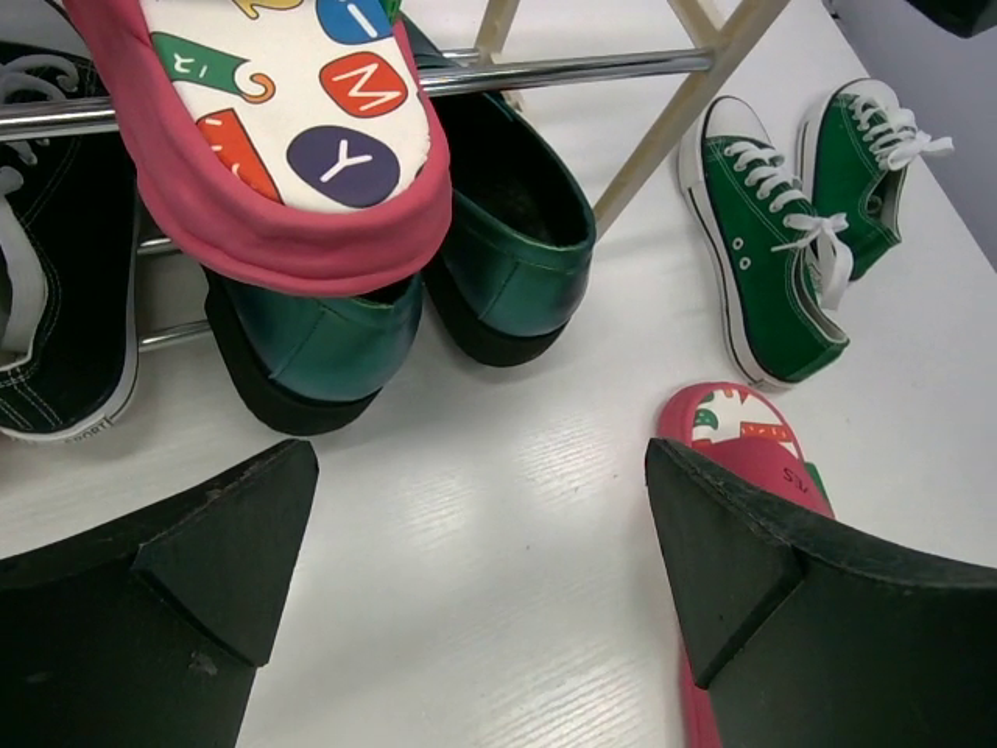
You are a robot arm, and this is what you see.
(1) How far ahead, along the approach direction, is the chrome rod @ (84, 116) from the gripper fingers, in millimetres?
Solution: 92mm
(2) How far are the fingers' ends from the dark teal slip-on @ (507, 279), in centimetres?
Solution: 17cm
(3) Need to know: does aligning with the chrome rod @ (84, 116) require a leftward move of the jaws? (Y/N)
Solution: Y
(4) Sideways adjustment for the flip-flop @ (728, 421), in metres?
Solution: right: 0.16m
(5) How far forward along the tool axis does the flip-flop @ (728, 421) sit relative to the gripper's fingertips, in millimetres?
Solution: 152mm
